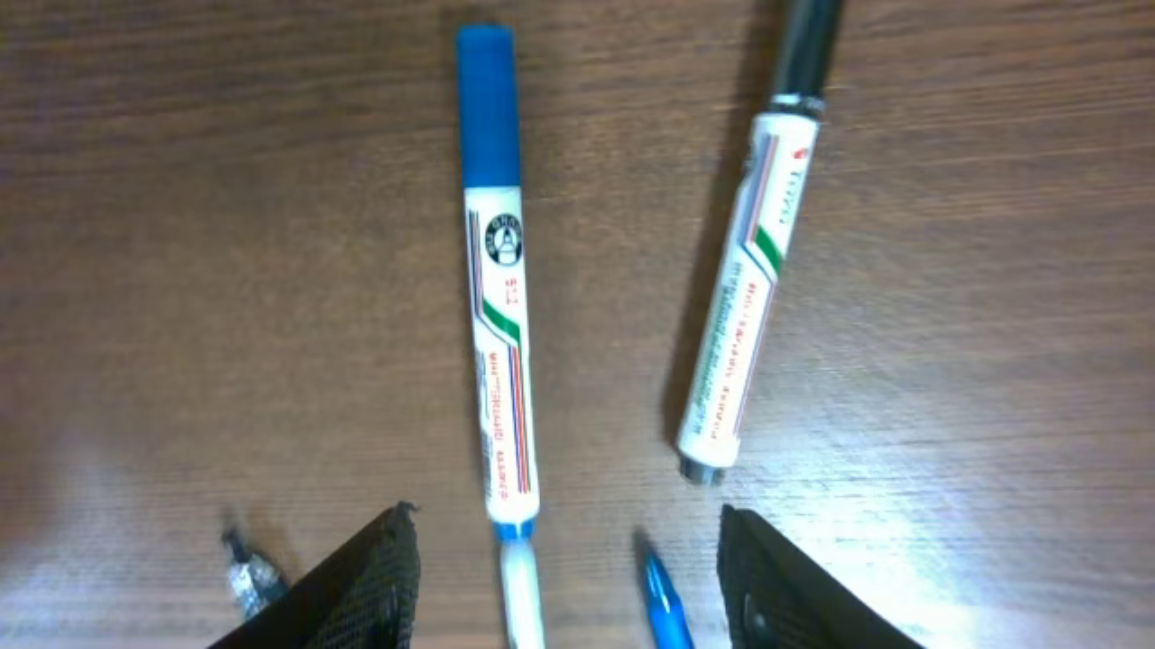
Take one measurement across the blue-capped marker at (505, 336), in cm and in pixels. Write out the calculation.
Physical size ≈ 1.5 cm
Endpoints: (474, 338), (528, 335)
Size in the image = √((528 − 474)² + (338 − 335)²) = 54 px
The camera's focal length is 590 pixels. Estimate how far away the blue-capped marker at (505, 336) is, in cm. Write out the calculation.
Depth = focal length × physical size ÷ size in the image = 590 × 1.5 ÷ 54 = 16.4 cm
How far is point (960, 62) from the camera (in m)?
0.153
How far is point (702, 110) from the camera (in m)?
0.158
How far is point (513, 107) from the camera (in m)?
0.149
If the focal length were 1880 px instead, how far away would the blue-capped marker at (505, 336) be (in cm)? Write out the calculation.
Depth = focal length × physical size ÷ size in the image = 1880 × 1.5 ÷ 54 = 52.2 cm
